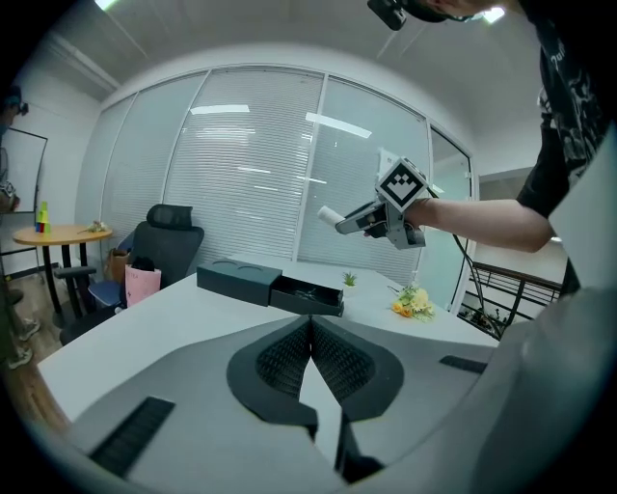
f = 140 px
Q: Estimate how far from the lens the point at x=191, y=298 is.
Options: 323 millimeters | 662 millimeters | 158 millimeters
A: 323 millimeters
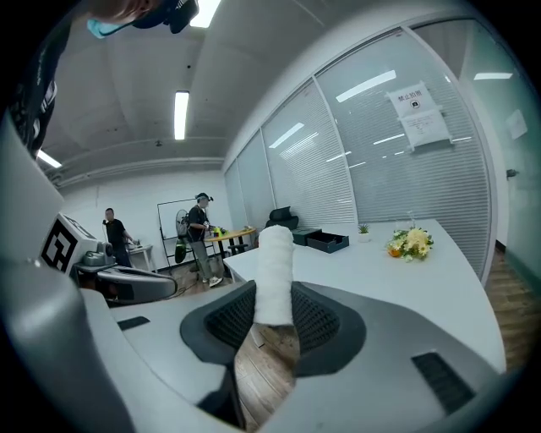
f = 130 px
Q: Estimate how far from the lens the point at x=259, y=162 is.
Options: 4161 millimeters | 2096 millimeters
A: 2096 millimeters
